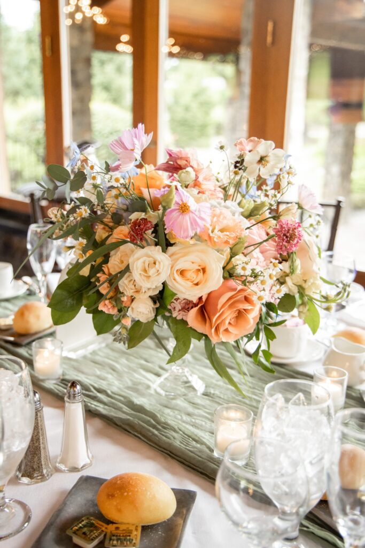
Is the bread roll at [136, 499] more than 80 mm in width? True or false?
false
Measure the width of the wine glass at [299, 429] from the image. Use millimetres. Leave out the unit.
77
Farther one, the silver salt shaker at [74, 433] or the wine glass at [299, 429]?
silver salt shaker
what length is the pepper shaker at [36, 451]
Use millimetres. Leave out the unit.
110
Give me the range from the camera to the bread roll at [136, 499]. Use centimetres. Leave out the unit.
84.2
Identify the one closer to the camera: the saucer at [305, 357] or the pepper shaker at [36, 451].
pepper shaker
